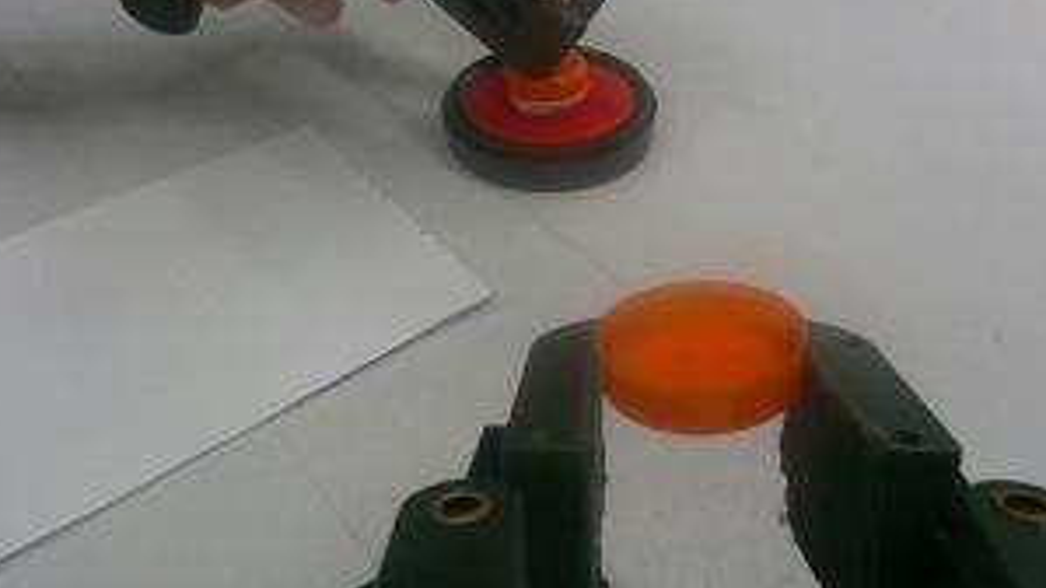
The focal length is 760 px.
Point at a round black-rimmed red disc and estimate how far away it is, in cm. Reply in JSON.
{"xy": [564, 152], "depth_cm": 22.6}
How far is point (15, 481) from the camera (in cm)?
16.0
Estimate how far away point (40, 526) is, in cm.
15.3
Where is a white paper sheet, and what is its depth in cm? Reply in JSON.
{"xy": [120, 334], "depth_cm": 18.8}
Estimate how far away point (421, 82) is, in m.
0.272
